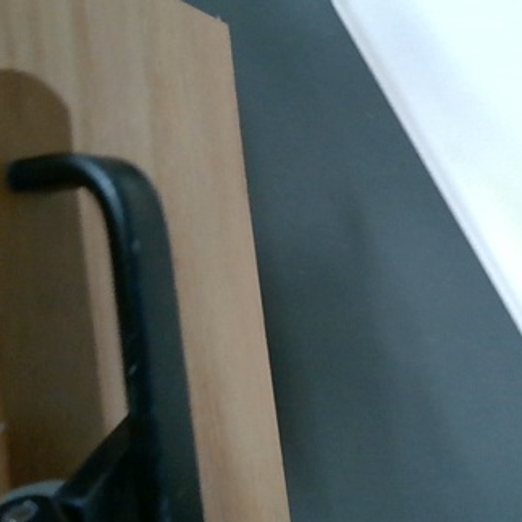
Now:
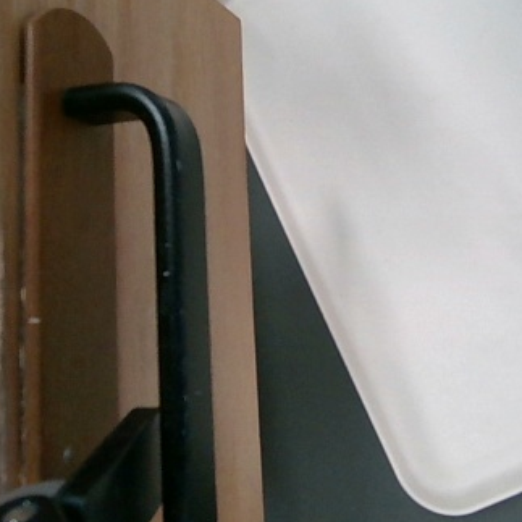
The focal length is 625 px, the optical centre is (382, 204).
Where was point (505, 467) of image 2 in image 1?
out of view
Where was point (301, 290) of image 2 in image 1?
[469, 270]
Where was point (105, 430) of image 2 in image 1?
on the gripper
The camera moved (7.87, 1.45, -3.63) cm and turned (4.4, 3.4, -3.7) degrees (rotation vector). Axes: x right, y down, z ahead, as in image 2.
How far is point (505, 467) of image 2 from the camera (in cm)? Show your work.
Same point in image 1: out of view, so can't triangulate
Estimated depth ≈ 36.6 cm
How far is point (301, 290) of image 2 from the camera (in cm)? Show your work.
Same point in image 1: (469, 270)
Lens distortion: small
Corrected for the turn = (469, 270) rotated by (-4.4, -3.4, 3.7) degrees = (426, 323)
Parallax in x = 426 - 301 = 125 px
Pixels from centre = 426 - 382 = 44 px
Depth = (focal length × move right - pixels from centre × move ahead) / parallax = (625 × 7.87 - 44 × (-3.63)) / 125 = (4918.75 - (-159.72)) / 125 = 5078.47 / 125 = 40.6 cm
